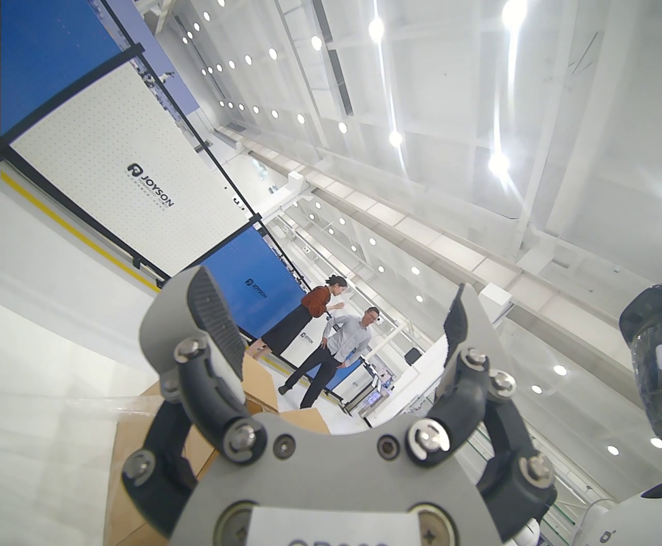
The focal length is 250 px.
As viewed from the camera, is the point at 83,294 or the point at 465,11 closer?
the point at 83,294

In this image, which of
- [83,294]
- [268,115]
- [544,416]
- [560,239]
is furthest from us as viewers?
[268,115]

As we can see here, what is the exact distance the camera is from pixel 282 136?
409.25 inches

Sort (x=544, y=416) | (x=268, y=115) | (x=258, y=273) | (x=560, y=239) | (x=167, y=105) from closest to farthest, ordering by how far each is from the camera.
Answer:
(x=167, y=105), (x=258, y=273), (x=560, y=239), (x=544, y=416), (x=268, y=115)

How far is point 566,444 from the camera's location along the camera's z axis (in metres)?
6.51

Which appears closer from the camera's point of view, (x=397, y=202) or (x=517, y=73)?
(x=517, y=73)

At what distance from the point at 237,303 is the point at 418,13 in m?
7.10

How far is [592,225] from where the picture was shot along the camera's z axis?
5278 millimetres

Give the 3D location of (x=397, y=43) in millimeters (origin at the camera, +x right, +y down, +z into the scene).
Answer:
(1508, -5774, 5904)

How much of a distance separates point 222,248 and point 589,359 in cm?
877.5

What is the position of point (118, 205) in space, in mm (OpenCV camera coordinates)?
(-1710, -528, 1844)

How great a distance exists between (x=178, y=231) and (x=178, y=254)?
0.775 ft

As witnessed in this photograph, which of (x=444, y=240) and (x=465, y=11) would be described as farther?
(x=444, y=240)

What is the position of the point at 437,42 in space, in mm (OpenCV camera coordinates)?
(2279, -5271, 5304)

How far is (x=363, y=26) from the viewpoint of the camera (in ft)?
19.84

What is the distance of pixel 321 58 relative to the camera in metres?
7.22

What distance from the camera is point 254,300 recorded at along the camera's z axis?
3.10m

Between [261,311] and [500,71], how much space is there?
6.75 meters

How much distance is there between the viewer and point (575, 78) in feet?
13.26

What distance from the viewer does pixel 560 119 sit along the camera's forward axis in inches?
185.85

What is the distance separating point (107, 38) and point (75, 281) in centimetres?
151.1

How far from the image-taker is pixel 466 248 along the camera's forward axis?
26.151ft

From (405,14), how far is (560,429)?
11904 millimetres
